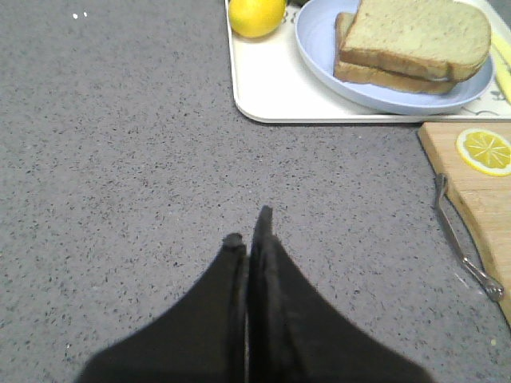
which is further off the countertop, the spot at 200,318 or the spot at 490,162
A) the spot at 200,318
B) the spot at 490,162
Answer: A)
